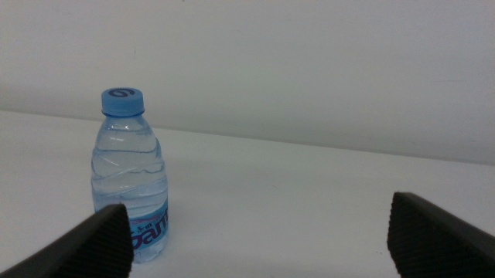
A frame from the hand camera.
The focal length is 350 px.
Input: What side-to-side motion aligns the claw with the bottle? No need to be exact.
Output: left: 10 cm
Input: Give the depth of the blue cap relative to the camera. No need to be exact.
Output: 27 cm
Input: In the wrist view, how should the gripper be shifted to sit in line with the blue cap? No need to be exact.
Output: left: 10 cm / up: 1 cm
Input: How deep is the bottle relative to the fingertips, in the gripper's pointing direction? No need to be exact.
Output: 16 cm
